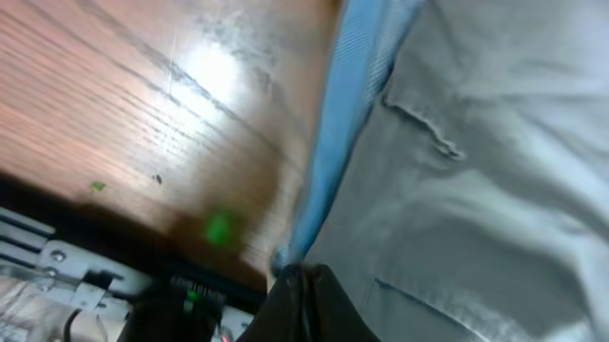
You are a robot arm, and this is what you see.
Q: is the spot at pixel column 166, row 298 closer than 0.45 m to the camera
A: Yep
Q: Tell me the distance between the camera and the spot at pixel column 93, row 154. (in meters)
A: 0.193 m
Q: Distance from the spot at pixel column 520, row 243 to the spot at pixel column 131, row 327? (in meters)
A: 0.299 m
Q: Range to the spot at pixel column 359, row 235? (in meters)
A: 0.242 m
Q: Please compute the straight-line distance between the spot at pixel column 93, row 154 and the spot at pixel column 416, row 329. (in meters)
A: 0.276 m
Q: Need depth of the spot at pixel column 226, row 209 from the camera. (in meters)
A: 0.220 m
Q: How far from the camera would you say the spot at pixel column 416, row 329 is? (in meters)
A: 0.257 m
Q: Which one is farther, camera-wise: the spot at pixel column 520, row 243 or the spot at pixel column 131, row 327?
A: The spot at pixel column 520, row 243
